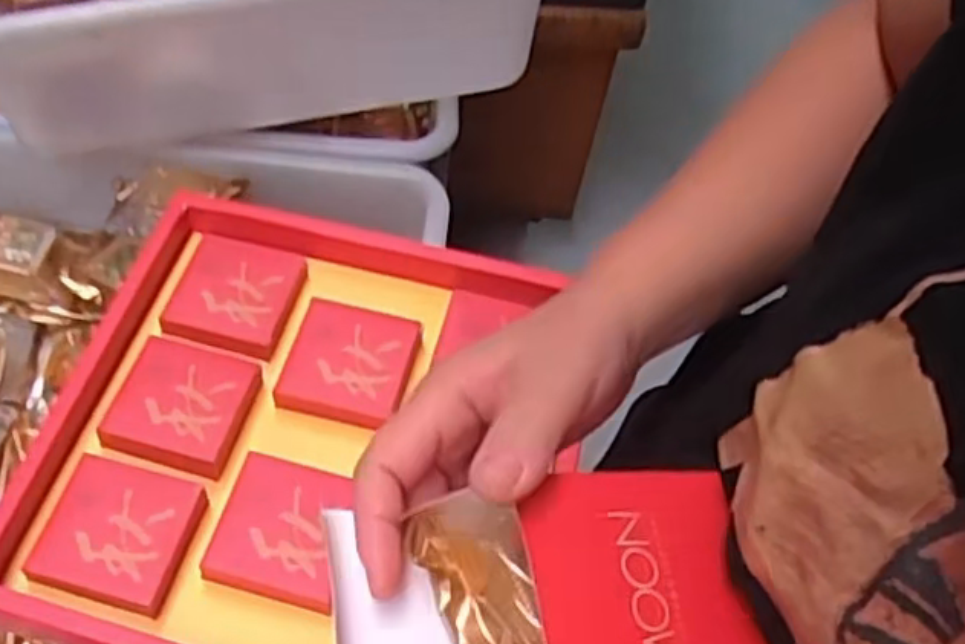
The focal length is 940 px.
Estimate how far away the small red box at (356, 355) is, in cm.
66.7
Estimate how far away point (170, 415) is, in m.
0.627
